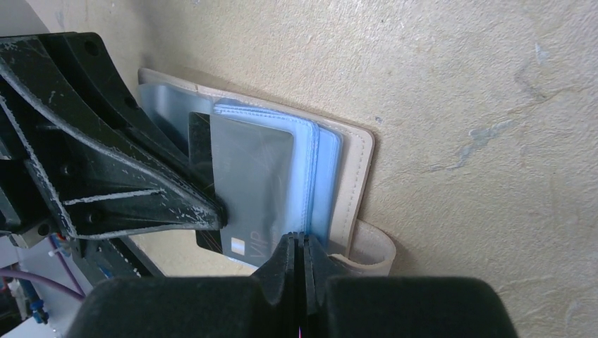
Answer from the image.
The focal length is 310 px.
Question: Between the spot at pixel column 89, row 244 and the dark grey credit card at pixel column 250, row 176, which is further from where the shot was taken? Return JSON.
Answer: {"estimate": "spot at pixel column 89, row 244"}

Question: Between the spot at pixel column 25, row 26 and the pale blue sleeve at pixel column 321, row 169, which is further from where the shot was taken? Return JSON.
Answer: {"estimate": "spot at pixel column 25, row 26"}

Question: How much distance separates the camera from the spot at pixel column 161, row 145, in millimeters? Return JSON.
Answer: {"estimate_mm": 163}

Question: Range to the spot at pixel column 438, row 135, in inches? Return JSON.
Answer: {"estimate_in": 4.3}

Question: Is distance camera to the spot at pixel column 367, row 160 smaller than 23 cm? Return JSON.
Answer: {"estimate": true}

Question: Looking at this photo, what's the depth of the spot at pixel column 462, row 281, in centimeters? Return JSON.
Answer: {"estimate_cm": 3.3}

